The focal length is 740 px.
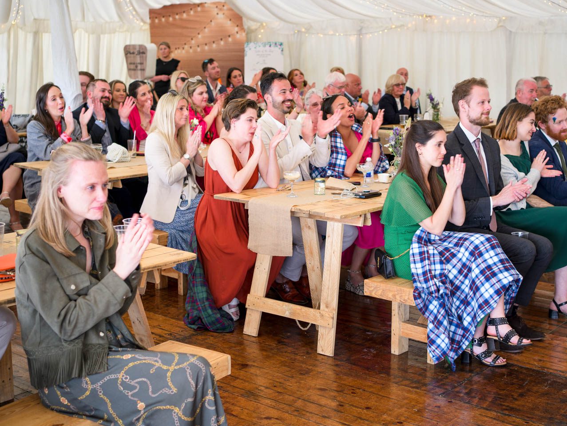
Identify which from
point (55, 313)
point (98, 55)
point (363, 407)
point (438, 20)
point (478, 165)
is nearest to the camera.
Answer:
point (55, 313)

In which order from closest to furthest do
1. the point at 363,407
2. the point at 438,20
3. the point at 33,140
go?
the point at 363,407 → the point at 33,140 → the point at 438,20

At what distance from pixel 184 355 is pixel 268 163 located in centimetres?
218

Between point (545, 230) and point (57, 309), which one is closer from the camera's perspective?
point (57, 309)

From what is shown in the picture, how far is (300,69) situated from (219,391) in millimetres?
10111

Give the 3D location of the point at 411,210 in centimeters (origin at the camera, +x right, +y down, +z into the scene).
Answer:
(62, -1, 359)

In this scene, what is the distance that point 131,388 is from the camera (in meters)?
2.36

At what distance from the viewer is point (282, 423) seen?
3143 millimetres

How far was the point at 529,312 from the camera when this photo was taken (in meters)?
4.49

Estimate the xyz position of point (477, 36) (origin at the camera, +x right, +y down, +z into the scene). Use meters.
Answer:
(2.84, -2.57, 10.69)

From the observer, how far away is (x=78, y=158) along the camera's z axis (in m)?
2.38

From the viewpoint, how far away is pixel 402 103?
9.66 m

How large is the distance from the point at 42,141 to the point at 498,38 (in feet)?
23.1

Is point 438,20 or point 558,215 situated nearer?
point 558,215

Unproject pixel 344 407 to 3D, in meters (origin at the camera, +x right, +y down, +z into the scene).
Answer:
(0.27, 0.86, 3.28)

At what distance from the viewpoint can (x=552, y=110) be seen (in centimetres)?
482

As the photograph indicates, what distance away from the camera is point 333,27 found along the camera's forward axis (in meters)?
12.3

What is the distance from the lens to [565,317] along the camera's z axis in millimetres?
4386

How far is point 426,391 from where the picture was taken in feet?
11.3

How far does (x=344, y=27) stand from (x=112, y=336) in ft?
33.9

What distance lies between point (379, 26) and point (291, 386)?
29.8ft

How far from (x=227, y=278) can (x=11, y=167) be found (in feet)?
10.9

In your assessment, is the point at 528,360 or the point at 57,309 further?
the point at 528,360
